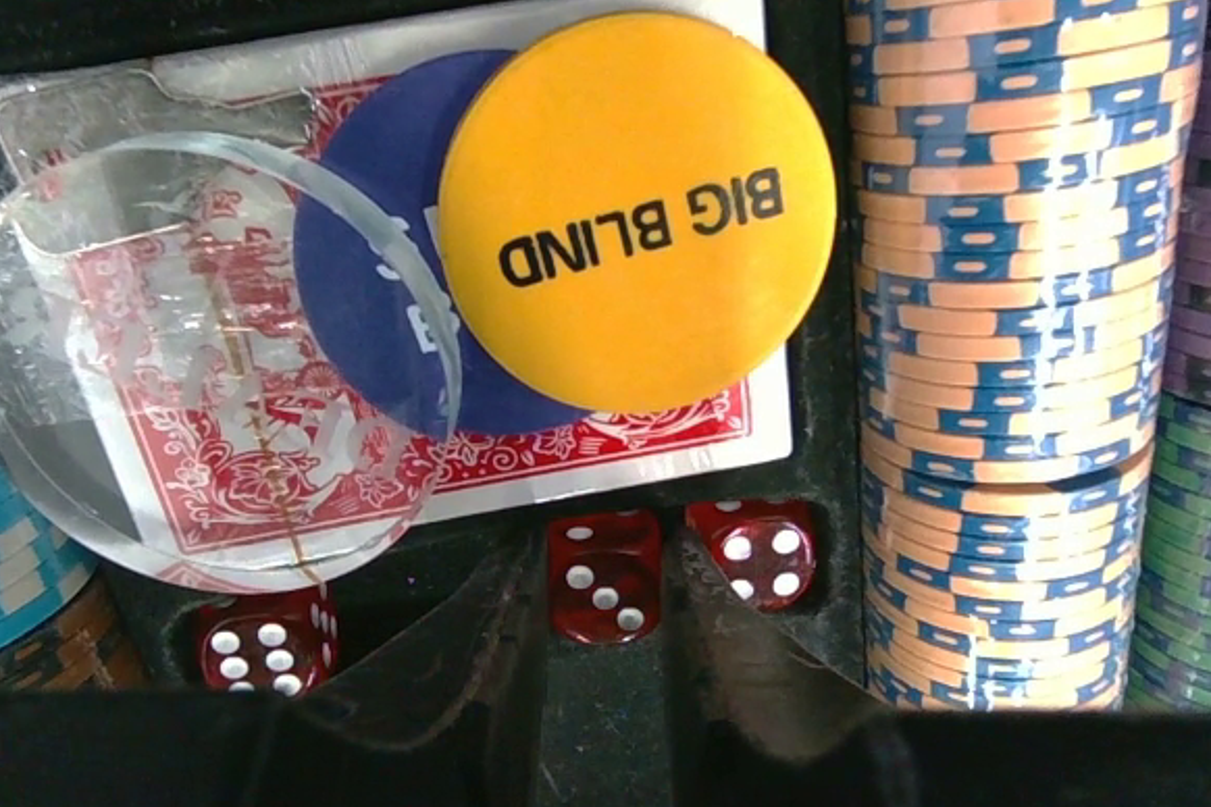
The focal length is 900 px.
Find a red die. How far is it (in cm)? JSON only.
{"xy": [602, 548], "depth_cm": 13.4}
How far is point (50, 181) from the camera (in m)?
0.097
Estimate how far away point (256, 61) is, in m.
0.100
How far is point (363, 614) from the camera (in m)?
0.144
